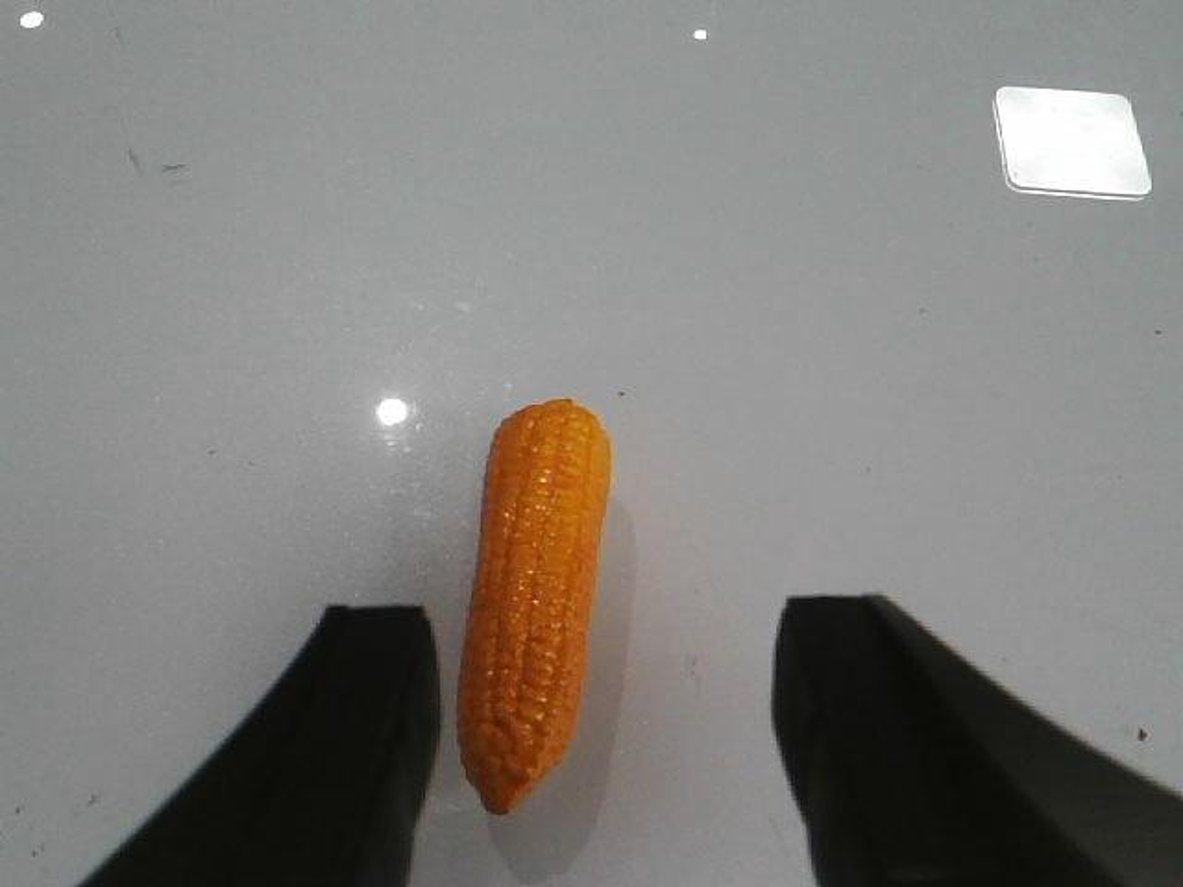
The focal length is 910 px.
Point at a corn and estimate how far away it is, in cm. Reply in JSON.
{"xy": [548, 475], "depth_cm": 30.5}
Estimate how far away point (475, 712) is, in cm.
27.7
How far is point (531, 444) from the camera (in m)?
0.311
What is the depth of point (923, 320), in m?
0.392
